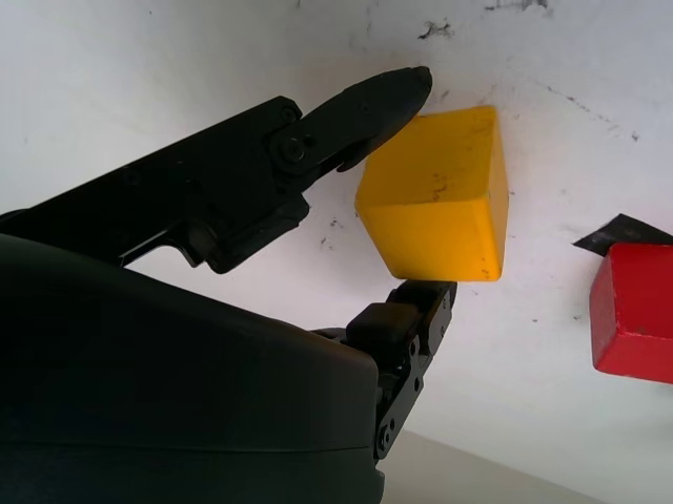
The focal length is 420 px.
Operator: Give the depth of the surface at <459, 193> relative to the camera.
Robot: approx. 131 mm
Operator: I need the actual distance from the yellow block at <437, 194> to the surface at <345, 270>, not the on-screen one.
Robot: approx. 159 mm
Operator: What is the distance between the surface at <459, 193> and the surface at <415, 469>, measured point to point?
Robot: approx. 864 mm
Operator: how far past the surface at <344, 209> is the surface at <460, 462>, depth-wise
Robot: approx. 540 mm
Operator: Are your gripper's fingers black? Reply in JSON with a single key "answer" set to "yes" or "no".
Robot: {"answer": "yes"}
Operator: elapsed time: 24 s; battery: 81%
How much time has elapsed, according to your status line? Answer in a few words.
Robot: 24 seconds
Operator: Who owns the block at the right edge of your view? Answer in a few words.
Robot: Can't tell from the photo.
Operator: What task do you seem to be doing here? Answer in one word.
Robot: Grasping
